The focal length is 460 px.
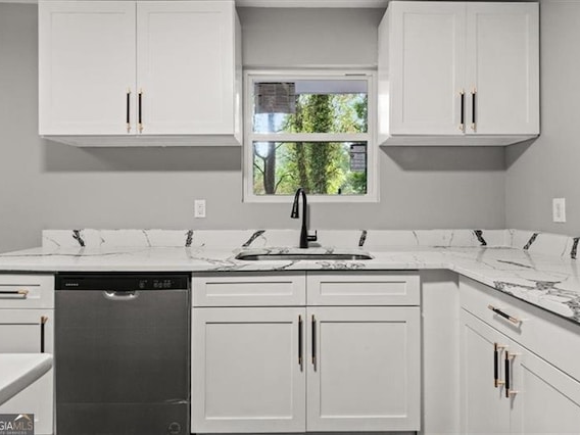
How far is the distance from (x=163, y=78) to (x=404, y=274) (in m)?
1.55

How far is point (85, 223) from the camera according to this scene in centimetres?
276

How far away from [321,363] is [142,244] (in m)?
1.31

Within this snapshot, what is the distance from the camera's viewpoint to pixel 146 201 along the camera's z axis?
2.76 metres

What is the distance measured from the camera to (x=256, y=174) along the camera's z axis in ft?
9.36

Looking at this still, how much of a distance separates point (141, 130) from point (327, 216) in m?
1.15

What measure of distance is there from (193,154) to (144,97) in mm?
480

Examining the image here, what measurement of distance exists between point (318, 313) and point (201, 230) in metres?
1.02

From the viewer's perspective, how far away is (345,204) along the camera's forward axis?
2.78 meters

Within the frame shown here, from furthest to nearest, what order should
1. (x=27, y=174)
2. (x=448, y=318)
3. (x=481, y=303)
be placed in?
1. (x=27, y=174)
2. (x=448, y=318)
3. (x=481, y=303)

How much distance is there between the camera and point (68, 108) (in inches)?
93.8

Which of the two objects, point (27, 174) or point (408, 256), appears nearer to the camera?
point (408, 256)

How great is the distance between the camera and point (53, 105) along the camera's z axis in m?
2.38

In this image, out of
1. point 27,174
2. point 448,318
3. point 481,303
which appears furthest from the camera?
point 27,174

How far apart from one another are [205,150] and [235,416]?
4.89 feet

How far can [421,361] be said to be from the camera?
6.74 feet

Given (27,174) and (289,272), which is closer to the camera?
(289,272)

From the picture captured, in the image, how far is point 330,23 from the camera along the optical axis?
276cm

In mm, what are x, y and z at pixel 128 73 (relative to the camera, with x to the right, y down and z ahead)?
(-833, -744, 2379)

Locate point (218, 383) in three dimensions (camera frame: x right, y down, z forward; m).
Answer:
(-0.32, 0.73, 2.03)

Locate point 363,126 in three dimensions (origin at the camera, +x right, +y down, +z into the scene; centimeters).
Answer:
(46, -57, 286)

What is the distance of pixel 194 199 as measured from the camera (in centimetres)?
276

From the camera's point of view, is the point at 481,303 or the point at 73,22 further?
the point at 73,22
